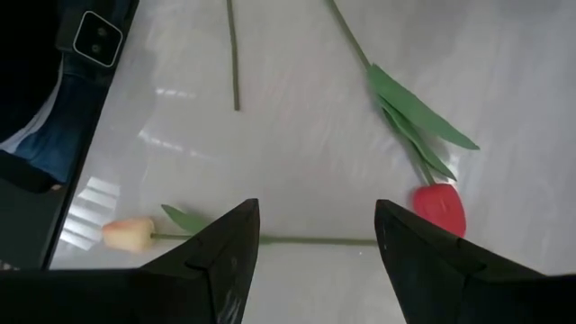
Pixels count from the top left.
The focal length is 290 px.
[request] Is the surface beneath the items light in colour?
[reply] Yes, it is pale.
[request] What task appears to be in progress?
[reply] The gripper appears to be positioned to pick up a flower from the surface.
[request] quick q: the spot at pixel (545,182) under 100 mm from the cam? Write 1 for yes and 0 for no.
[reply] 0
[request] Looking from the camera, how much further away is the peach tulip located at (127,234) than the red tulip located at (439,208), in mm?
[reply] 48 mm
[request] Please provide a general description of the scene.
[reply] Tulips with long green stems lie on a pale, slightly glossy surface, one with a red bloom and another with a peach bloom. A further bare stem extends in from the top edge, and two dark gripper fingers reach in from the bottom. At the left edge, part of a dark area with blue fabric is visible beyond the surface.
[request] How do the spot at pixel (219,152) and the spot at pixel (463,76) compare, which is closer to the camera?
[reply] the spot at pixel (463,76)
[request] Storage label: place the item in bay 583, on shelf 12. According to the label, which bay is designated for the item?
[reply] Bay 583
